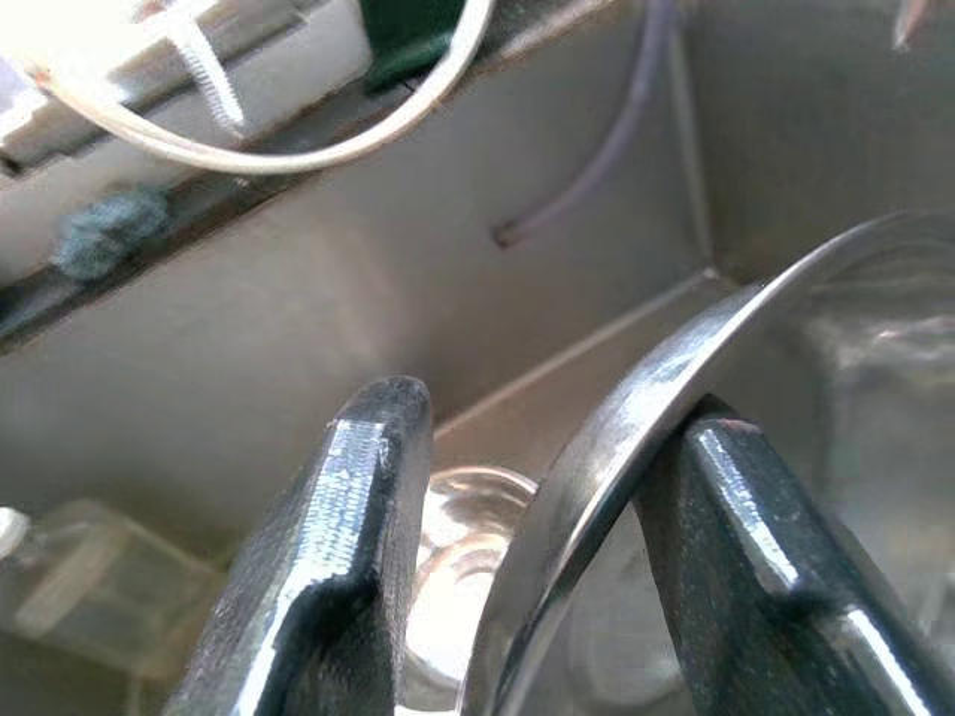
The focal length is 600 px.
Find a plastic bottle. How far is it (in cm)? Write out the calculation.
Location: (94, 588)
Edges: (75, 652), (121, 515)
Apparent span = √((121 − 75)² + (652 − 515)²) = 145 px
Physical span ≈ 8.9 cm
Distance = focal length × physical span ÷ apparent span = 600 × 8.9 ÷ 145 = 36.8 cm
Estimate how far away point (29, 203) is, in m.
0.329
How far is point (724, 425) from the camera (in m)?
0.075
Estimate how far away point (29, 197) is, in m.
0.327
